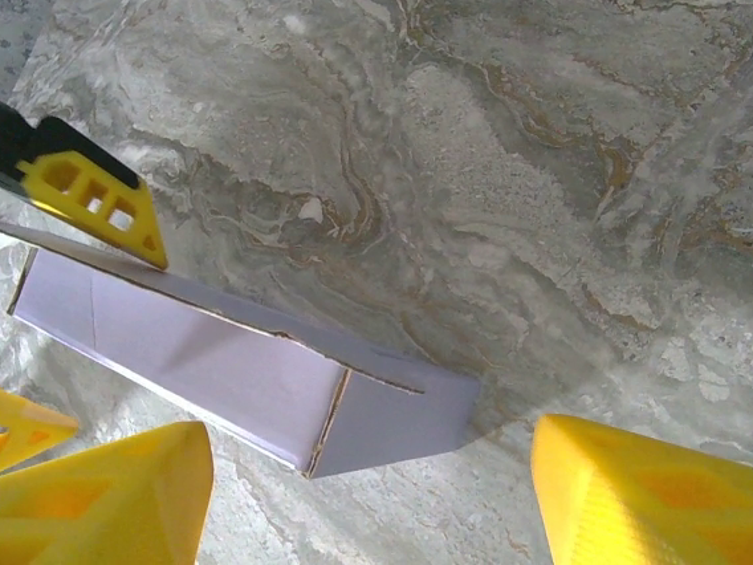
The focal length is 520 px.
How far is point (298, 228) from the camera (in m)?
0.37
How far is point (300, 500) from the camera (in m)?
0.31
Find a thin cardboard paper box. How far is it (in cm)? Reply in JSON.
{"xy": [330, 402], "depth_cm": 16.5}
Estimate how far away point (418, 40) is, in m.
0.37
